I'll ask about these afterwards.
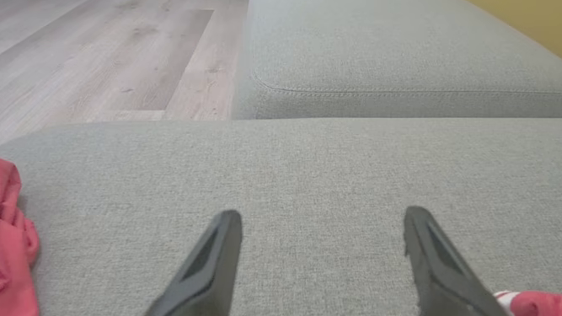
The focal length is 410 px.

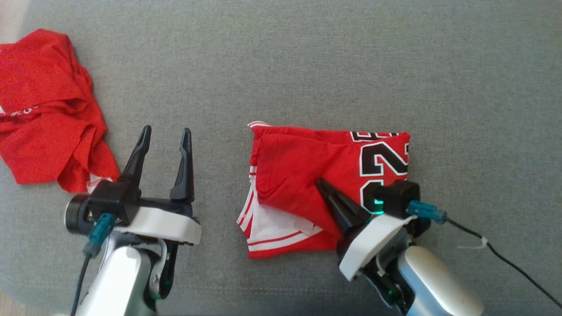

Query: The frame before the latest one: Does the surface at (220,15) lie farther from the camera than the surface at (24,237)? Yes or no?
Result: Yes
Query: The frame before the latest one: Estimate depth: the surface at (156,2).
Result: 2.46 meters
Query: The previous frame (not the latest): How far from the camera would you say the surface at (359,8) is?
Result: 0.82 meters
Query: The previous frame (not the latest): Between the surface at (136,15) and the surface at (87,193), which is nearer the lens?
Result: The surface at (87,193)
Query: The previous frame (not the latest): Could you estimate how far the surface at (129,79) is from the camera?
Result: 1.48 meters
